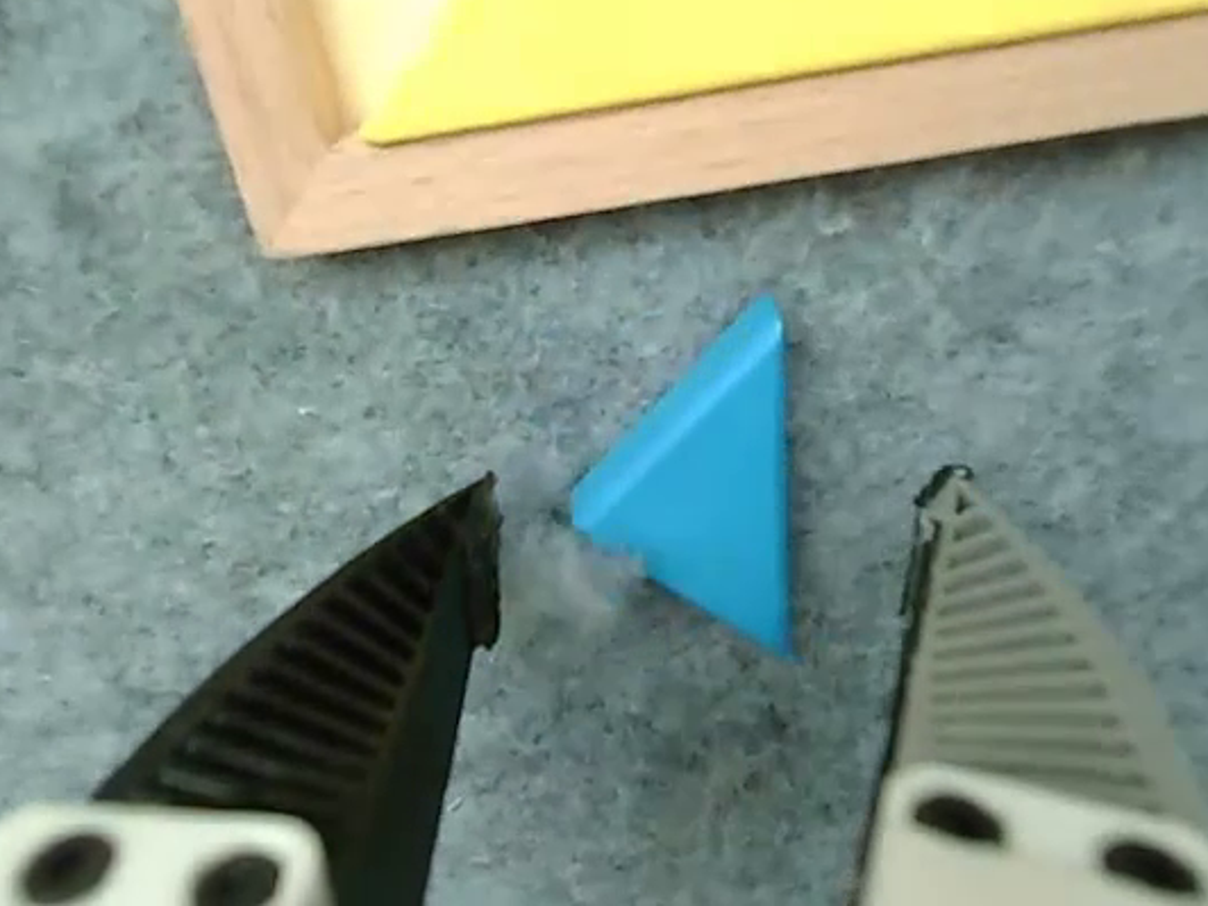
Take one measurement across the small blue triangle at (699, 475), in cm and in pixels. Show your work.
Real size: about 2.4 cm
Endpoints: (581, 477), (788, 474)
Apparent size = sqrt((788 - 581)^2 + (477 - 474)^2) = 207 px
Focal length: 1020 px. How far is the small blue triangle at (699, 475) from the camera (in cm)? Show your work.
Depth = focal length * real size / apparent size = 1020 * 2.4 / 207 = 11.8 cm
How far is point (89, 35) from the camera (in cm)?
10.1
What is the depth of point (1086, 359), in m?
0.116
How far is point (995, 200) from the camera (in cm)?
10.7
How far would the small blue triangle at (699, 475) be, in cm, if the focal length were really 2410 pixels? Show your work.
Depth = focal length * real size / apparent size = 2410 * 2.4 / 207 = 27.9 cm
